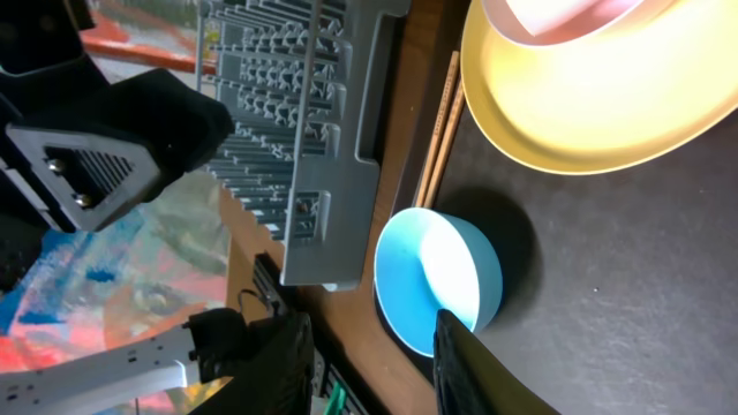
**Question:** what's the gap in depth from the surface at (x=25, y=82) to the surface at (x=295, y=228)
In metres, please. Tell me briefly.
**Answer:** Roughly 0.205 metres.

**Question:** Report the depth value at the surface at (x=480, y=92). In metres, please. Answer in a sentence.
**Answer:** The depth is 0.292 metres.

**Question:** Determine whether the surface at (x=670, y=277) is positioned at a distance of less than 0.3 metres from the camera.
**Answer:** Yes

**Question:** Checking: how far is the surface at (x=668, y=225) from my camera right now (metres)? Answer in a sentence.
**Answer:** The surface at (x=668, y=225) sits about 0.206 metres away.

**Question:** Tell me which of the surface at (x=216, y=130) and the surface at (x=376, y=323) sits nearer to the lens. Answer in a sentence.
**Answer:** The surface at (x=216, y=130) is nearer the lens.

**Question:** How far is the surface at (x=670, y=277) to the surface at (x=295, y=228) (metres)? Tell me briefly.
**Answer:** Somewhere around 0.310 metres.

